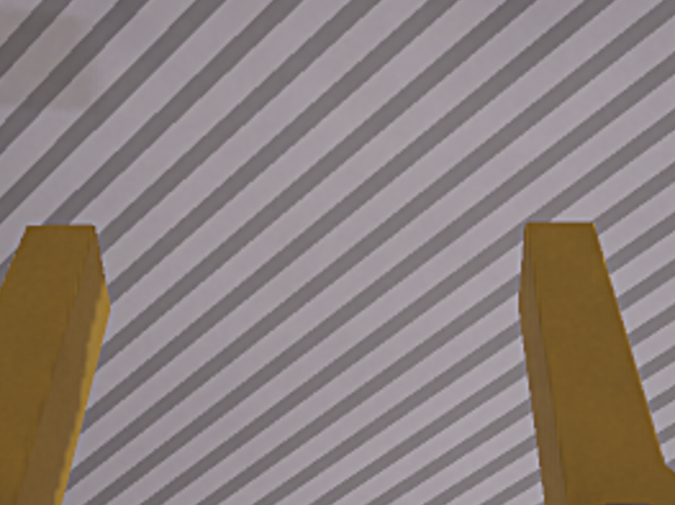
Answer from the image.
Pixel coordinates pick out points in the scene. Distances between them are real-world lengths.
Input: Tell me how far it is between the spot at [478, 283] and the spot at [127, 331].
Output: Around 6.9 cm.
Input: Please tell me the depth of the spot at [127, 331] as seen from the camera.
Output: 24.3 cm.
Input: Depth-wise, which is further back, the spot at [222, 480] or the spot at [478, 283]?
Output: Farther: the spot at [222, 480]
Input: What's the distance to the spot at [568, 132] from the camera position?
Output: 20.7 cm or so.
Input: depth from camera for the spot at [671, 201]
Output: About 21.5 cm.
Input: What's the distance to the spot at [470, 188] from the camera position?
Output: Depth: 21.6 cm.
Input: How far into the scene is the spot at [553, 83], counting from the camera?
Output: Roughly 20.0 cm from the viewpoint.
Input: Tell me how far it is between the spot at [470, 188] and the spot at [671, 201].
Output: That's roughly 3.5 cm.
